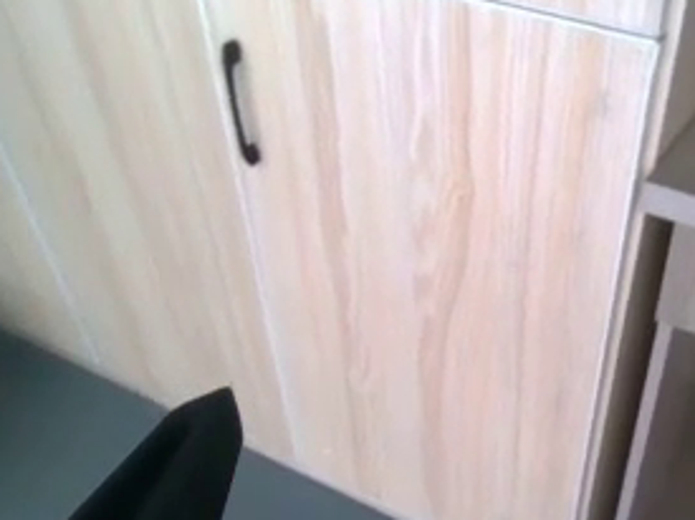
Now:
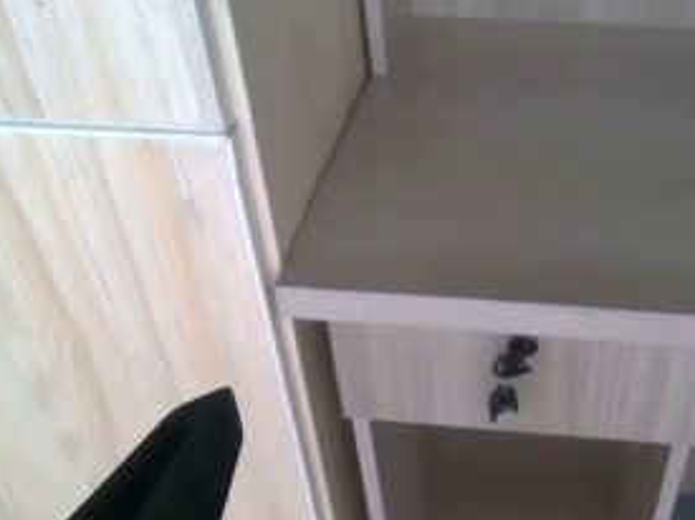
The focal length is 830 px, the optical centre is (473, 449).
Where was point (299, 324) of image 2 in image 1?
[650, 220]
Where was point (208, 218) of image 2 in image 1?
[614, 109]
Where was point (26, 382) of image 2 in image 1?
[412, 220]
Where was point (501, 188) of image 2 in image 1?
out of view
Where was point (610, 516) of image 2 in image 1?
out of view
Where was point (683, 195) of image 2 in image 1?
out of view
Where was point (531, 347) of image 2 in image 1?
out of view
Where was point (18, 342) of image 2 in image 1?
[421, 184]
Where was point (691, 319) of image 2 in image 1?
out of view
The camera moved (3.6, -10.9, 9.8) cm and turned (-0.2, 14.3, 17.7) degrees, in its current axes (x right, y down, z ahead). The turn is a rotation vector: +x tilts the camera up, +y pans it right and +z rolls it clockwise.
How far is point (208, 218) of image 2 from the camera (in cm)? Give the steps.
Same point in image 1: (614, 109)
Lens distortion: small
Without the rotation = (614, 109) rotated by (0.2, -14.3, -17.7) degrees = (298, 109)
Shift in y = 109 - 218 = -109 px
Pixels from centre = 109 - 449 = -340 px
Depth = (focal length × move down - pixels from centre × move ahead) / shift = (830 × (-10.9) - (-340) × 9.8) / (-109) = (-9047 - (-3332)) / (-109) = -5715 / (-109) = 52.4 cm
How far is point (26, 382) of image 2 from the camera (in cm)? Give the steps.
Same point in image 1: (412, 220)
Lens distortion: small
Without the rotation = (412, 220) rotated by (0.2, -14.3, -17.7) degrees = (125, 267)
Shift in y = 267 - 382 = -115 px
Pixels from centre = 267 - 449 = -182 px
Depth = (focal length × move down - pixels from centre × move ahead) / shift = (830 × (-10.9) - (-182) × 9.8) / (-115) = (-9047 - (-1783.6)) / (-115) = -7263.4 / (-115) = 63.2 cm
